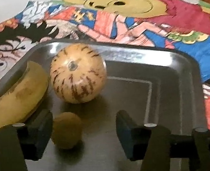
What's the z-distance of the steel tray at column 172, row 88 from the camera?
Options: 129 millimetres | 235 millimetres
235 millimetres
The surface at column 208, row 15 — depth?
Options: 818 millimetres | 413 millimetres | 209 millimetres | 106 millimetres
413 millimetres
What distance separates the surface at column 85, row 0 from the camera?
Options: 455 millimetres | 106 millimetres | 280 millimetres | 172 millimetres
455 millimetres
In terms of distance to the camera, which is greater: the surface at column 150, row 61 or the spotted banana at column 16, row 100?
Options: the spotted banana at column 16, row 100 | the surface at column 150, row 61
the surface at column 150, row 61
